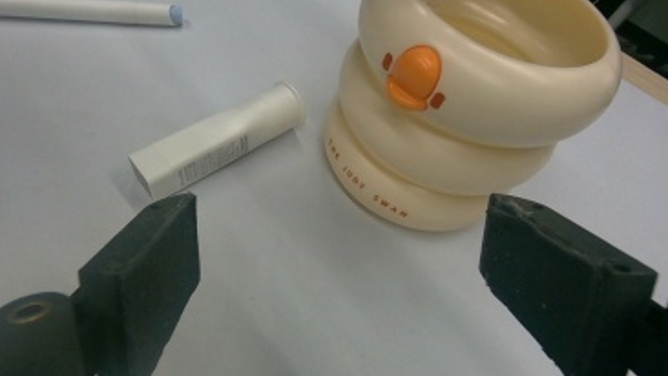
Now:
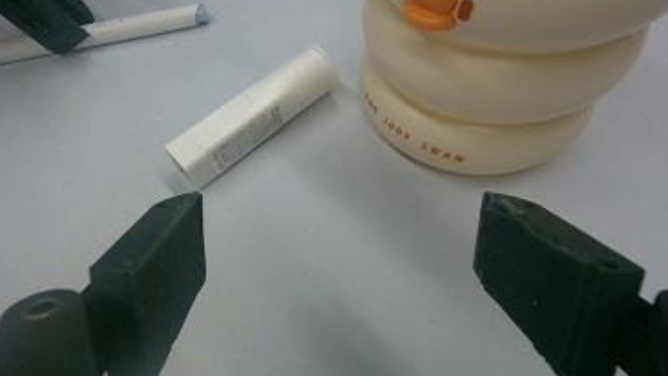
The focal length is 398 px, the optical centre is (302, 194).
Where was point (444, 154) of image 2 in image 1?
[392, 207]
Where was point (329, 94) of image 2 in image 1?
[293, 130]
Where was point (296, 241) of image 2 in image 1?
[248, 267]
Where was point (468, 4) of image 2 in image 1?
[440, 97]
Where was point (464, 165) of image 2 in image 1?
[406, 219]
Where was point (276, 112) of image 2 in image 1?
[244, 140]
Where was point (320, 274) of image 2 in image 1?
[267, 302]
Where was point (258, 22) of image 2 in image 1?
[231, 45]
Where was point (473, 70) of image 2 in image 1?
[431, 146]
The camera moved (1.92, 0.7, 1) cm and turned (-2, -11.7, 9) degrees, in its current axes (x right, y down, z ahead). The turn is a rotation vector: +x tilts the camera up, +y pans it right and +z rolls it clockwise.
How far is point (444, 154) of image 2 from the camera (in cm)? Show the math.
Same point in image 1: (392, 207)
Lens distortion: small
Corrected for the turn = (392, 207) rotated by (2, 11.7, -9) degrees = (482, 172)
Disparity in x = 482 - 444 = 38 px
Pixels from centre = 482 - 302 = 180 px
Depth = (focal length * move right - pixels from centre * move ahead) / disparity = (398 * 1.92 - 180 * 1) / 38 = (764.16 - 180) / 38 = 584.16 / 38 = 15.4 cm
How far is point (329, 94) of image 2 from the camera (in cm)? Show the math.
Same point in image 1: (293, 130)
Lens distortion: small
Corrected for the turn = (293, 130) rotated by (2, 11.7, -9) degrees = (364, 110)
Disparity in x = 364 - 329 = 35 px
Pixels from centre = 364 - 302 = 62 px
Depth = (focal length * move right - pixels from centre * move ahead) / disparity = (398 * 1.92 - 62 * 1) / 35 = (764.16 - 62) / 35 = 702.16 / 35 = 20.1 cm
